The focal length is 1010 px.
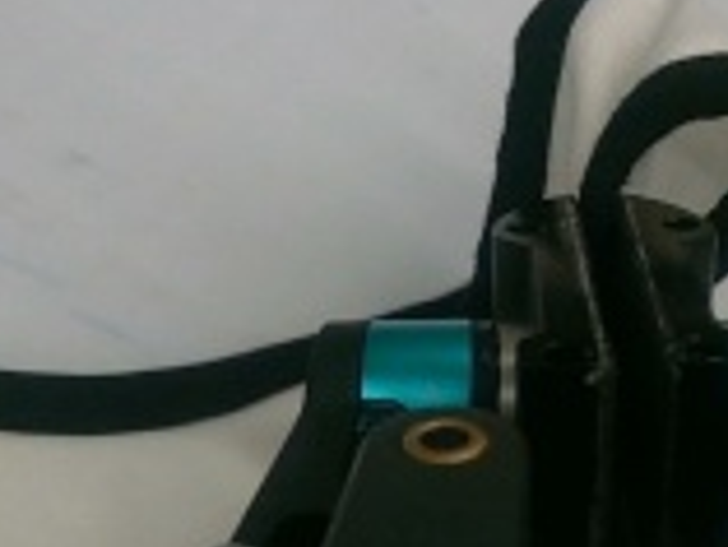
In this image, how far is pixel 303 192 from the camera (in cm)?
16.9

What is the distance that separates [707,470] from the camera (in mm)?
79

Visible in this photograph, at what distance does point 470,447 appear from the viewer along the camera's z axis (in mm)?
74

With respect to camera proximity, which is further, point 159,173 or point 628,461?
point 159,173

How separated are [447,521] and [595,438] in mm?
21

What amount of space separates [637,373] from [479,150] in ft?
0.30

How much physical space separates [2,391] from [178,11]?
8.1cm

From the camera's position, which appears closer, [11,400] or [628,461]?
[628,461]

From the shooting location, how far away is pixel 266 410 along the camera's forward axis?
0.479ft

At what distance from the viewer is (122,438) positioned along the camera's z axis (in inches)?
5.71

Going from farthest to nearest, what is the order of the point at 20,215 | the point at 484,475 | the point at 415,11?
the point at 415,11 > the point at 20,215 > the point at 484,475

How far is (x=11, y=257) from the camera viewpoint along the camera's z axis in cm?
16.4

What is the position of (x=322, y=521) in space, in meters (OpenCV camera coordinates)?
(-0.003, 0.019, 0.077)

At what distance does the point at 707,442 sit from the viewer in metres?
0.08

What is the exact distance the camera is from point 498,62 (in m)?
0.18

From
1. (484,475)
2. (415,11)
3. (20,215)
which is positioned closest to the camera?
(484,475)

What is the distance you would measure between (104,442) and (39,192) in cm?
4.8

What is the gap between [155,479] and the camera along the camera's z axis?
141 millimetres

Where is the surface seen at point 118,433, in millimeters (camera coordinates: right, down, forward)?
(-34, 22, 145)

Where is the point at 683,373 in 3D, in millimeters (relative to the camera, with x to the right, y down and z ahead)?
(26, 8, 78)

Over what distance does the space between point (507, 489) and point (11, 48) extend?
0.504ft

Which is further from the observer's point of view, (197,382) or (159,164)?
(159,164)
